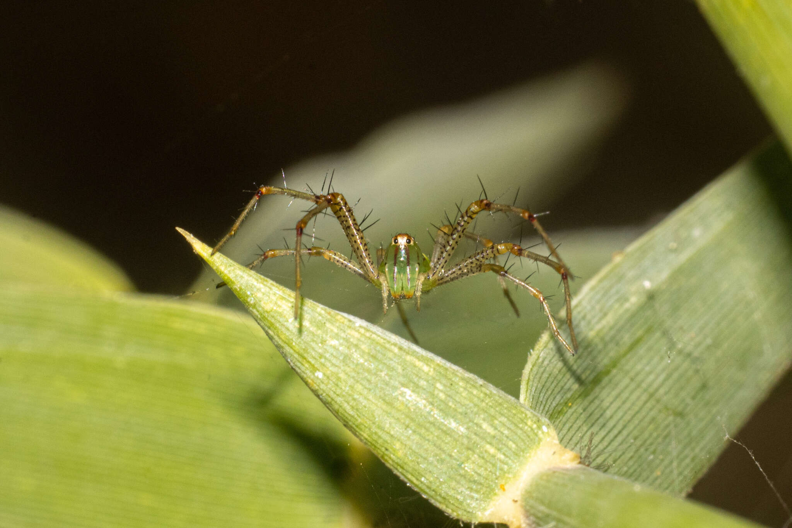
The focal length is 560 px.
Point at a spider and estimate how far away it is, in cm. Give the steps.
Pixel: (411, 261)
Edges: (234, 223), (569, 277)
Apparent span = √((569 - 234)² + (277 - 223)²) = 339 px
Real span ≈ 2.0 cm
Depth = focal length · real span / apparent span = 560 · 2.0 / 339 = 3.3 cm
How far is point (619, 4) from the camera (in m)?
0.039
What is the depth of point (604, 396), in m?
0.021
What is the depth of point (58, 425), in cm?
2.1
